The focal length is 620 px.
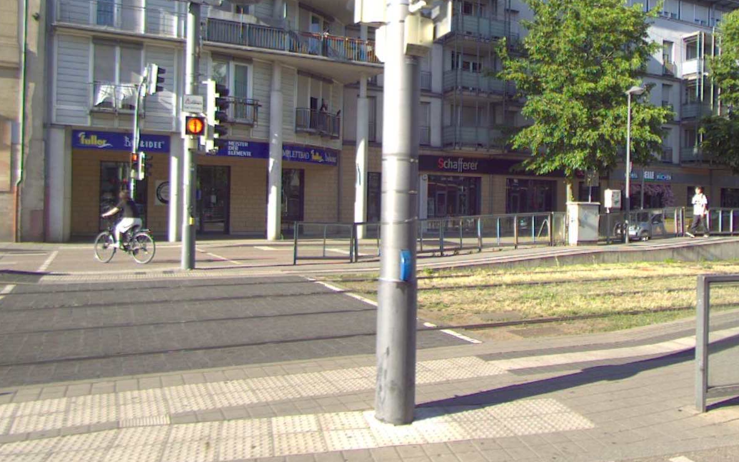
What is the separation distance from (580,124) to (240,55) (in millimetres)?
14871

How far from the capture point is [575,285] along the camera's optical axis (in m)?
11.4

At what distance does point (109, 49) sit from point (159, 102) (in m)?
2.36

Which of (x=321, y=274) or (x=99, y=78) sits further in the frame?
(x=99, y=78)

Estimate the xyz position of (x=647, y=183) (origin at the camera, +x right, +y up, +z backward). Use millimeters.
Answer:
(18019, 2923, -38491)

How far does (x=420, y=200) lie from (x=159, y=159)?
1272 centimetres

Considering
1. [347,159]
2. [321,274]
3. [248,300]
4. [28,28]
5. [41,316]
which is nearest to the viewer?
[41,316]

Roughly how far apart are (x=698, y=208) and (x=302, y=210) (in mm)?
17311

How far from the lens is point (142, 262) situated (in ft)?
48.0

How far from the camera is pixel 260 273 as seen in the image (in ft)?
41.0

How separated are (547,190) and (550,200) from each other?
268 inches

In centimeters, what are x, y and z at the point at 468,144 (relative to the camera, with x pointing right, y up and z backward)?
(519, 430, -3153)

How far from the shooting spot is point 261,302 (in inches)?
360

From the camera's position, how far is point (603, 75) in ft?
86.4

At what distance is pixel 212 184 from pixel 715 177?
33.6 meters

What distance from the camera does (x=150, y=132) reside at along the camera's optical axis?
26.1 meters

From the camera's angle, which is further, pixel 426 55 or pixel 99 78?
pixel 99 78

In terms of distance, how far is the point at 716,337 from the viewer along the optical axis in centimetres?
665

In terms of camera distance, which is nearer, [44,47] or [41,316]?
[41,316]

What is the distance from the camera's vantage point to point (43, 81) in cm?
2139

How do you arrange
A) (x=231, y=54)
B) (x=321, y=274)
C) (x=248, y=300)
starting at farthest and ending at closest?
1. (x=231, y=54)
2. (x=321, y=274)
3. (x=248, y=300)

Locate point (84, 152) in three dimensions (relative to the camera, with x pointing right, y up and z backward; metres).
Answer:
(-11.41, 3.10, -25.70)

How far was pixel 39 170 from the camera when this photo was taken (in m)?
21.5
